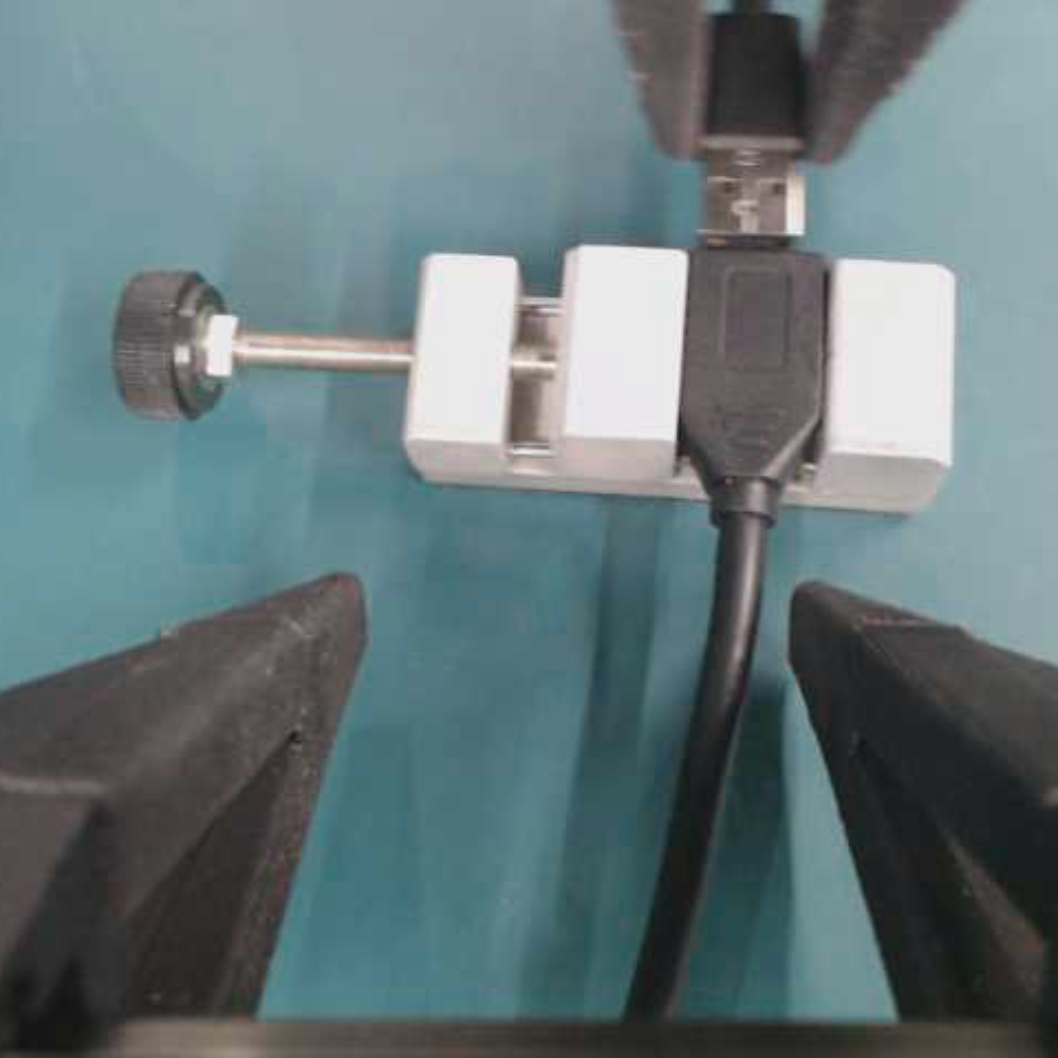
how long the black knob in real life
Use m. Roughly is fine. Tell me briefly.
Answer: At full length, the black knob measures close to 0.02m.
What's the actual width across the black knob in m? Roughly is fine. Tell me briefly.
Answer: Width-wise, the black knob comes in at 0.01m.
